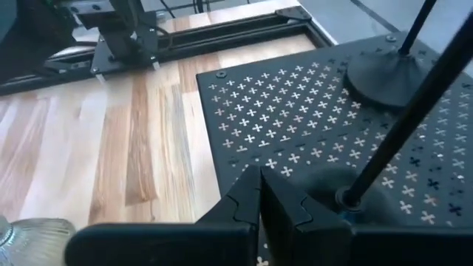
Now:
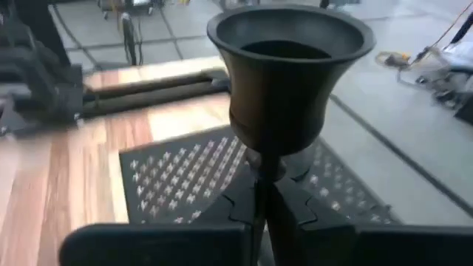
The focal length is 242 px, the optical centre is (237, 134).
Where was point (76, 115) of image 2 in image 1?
[152, 58]
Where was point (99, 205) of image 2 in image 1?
[175, 141]
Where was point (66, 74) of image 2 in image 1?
[142, 18]
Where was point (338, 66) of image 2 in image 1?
out of view
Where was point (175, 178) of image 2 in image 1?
[258, 103]
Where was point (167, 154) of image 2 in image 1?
[248, 78]
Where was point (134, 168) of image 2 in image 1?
[213, 90]
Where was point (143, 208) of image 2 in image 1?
[225, 130]
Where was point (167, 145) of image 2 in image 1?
[249, 69]
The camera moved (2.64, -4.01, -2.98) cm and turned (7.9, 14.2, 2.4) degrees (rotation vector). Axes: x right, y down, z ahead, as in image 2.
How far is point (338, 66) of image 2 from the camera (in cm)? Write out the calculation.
In image 1: out of view, so can't triangulate
Depth ≈ 6.2 cm
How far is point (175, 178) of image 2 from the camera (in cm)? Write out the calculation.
In image 1: (258, 103)
Lens distortion: small
With the camera's turn undone = (258, 103) rotated by (-7.9, -14.2, -2.4) degrees = (197, 137)
Disparity in y = 137 - 178 = -41 px
Pixels from centre = 137 - 134 = 3 px
Depth = (focal length * move down - pixels from centre * move ahead) / disparity = (242 * (-4.01) - 3 * (-2.98)) / (-41) = (-970.42 - (-8.94)) / (-41) = -961.48 / (-41) = 23.5 cm
